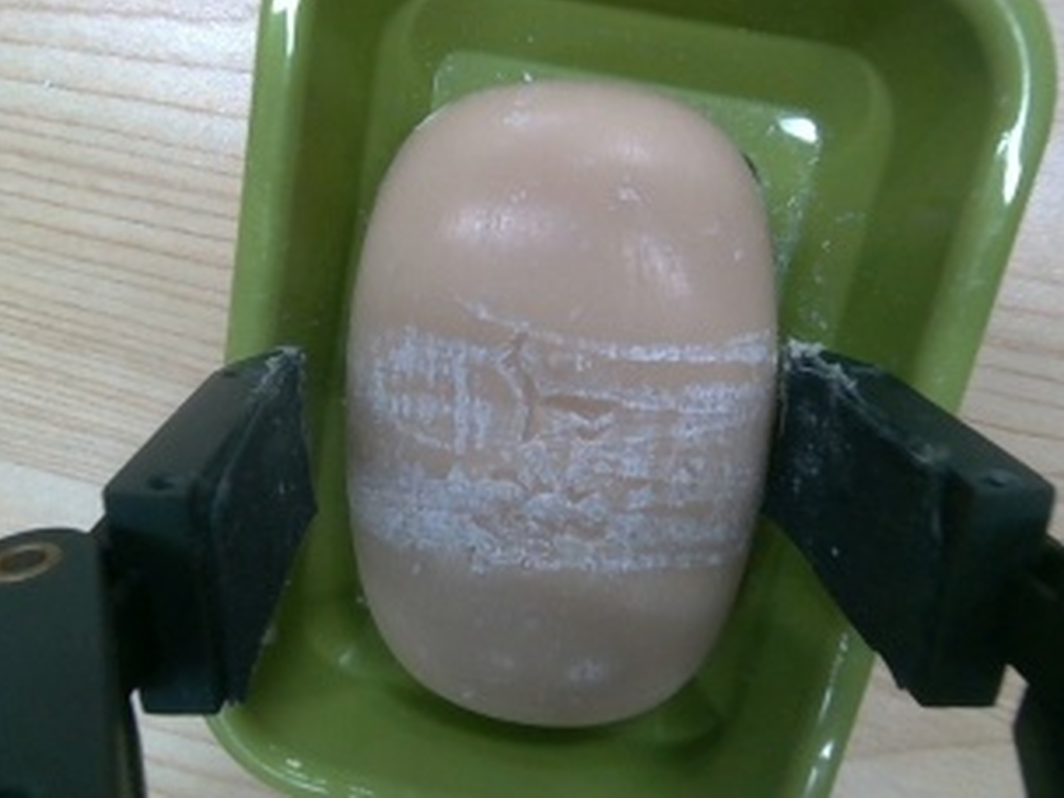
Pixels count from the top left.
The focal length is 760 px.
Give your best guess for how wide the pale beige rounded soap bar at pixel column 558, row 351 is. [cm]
4.5 centimetres

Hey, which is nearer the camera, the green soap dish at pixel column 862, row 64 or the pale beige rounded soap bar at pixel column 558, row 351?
The pale beige rounded soap bar

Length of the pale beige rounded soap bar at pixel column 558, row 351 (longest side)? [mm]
70 millimetres

